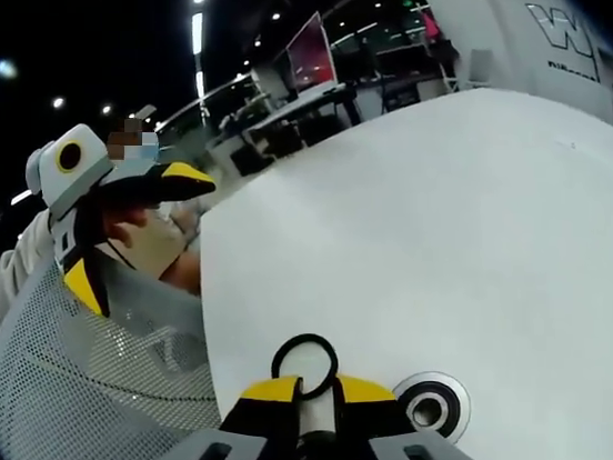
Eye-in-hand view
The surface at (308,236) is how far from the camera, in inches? 9.7 in
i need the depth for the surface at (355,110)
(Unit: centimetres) 69.1 cm
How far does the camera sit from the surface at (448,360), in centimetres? 9.6 cm
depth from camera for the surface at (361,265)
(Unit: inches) 7.2 in
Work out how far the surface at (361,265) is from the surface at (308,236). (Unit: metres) 0.079 m
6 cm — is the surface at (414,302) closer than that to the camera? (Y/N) N
